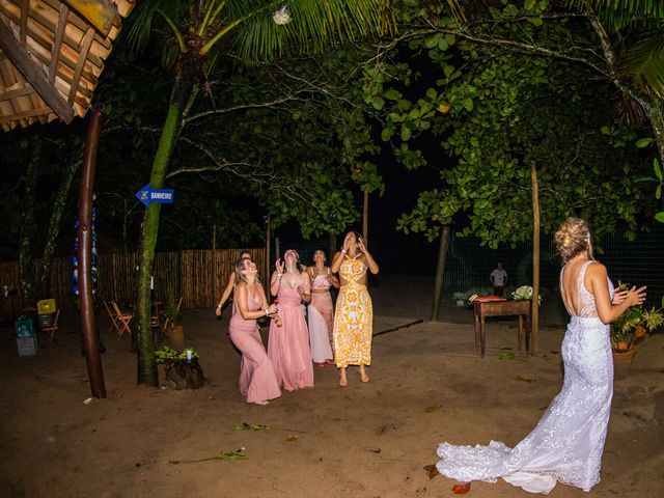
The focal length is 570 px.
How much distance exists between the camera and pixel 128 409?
7.39m

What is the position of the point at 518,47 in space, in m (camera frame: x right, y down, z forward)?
(2.30, -2.49, 7.04)

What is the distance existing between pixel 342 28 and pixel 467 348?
614cm

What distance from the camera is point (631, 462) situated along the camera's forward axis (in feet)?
17.7

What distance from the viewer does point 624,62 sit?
5.49 meters

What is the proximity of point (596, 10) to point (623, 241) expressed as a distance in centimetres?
979

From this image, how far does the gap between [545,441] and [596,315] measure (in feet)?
3.95

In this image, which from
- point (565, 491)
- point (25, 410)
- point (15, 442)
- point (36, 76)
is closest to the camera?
point (36, 76)

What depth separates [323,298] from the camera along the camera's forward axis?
10.2m

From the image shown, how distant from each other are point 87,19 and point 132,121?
23.2 feet

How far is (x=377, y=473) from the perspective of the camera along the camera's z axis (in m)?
5.33

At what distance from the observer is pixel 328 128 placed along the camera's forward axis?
1058cm

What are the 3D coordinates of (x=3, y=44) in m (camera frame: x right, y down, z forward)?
(-2.18, -1.36, 3.79)

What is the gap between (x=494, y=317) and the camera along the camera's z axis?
14.1 metres

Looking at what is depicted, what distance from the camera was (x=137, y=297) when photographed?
820 centimetres

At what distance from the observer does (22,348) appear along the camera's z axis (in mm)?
10766

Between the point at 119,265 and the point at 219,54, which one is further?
the point at 119,265

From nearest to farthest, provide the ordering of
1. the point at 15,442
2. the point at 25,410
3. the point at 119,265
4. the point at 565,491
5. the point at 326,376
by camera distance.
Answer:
the point at 565,491
the point at 15,442
the point at 25,410
the point at 326,376
the point at 119,265

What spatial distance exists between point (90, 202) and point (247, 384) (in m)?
3.27

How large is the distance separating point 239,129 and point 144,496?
774 centimetres

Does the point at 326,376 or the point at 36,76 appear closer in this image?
the point at 36,76

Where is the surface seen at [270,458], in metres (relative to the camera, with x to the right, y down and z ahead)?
(-0.62, 2.10, 5.73)

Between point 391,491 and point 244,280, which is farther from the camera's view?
point 244,280
